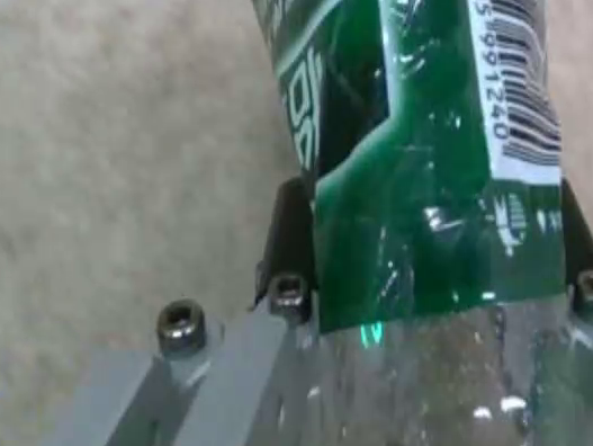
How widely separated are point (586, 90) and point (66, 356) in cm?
13.3

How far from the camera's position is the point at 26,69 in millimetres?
126

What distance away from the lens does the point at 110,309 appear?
11.5 centimetres

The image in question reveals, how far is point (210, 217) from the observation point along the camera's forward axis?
12.1cm

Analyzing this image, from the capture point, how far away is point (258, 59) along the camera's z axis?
13.2 cm

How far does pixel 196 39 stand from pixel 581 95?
0.100 metres

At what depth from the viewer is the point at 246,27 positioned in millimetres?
134

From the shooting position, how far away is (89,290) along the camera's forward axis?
0.380 ft

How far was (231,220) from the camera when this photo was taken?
122 mm

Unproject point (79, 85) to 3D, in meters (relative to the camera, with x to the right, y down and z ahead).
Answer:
(-0.047, -0.023, 0.126)

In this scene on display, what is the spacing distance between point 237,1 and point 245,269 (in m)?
0.051

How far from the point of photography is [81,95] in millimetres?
126

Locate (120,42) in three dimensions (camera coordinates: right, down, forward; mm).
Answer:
(-40, -31, 130)

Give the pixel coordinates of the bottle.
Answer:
(419, 89)
